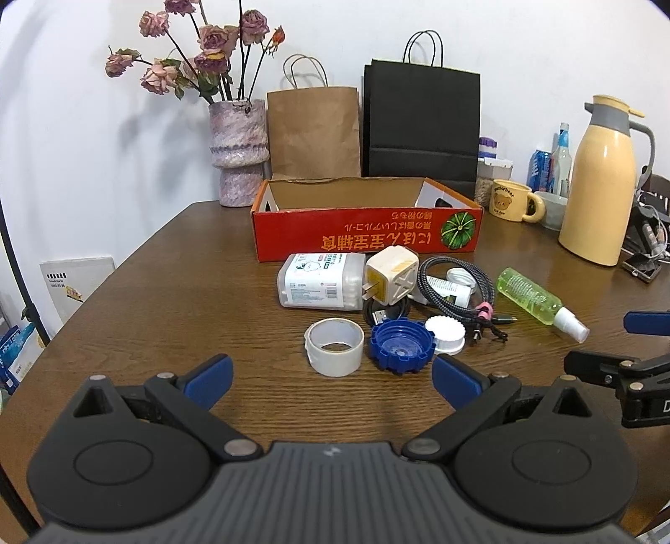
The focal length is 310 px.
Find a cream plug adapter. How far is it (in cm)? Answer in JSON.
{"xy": [392, 275], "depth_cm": 27.1}
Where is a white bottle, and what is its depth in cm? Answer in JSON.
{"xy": [320, 281], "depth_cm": 29.6}
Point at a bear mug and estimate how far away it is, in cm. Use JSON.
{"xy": [513, 201], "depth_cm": 59.1}
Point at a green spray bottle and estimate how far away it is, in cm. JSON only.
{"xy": [536, 298], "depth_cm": 28.8}
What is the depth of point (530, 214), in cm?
61.2
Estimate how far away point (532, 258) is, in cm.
44.1
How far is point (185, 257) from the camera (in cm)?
44.2
